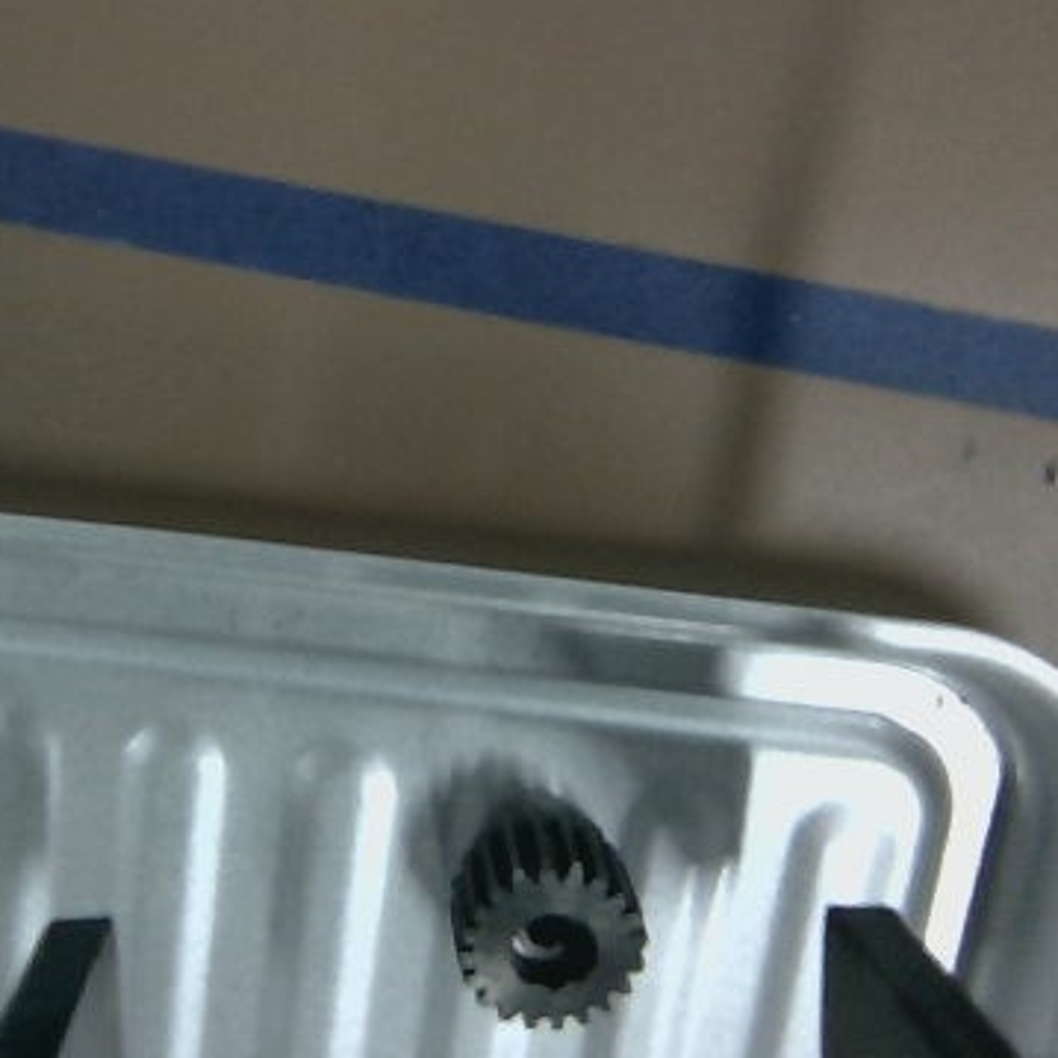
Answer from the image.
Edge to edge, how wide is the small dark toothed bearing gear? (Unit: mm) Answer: approximately 21 mm
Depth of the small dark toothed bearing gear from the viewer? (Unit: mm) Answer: approximately 154 mm
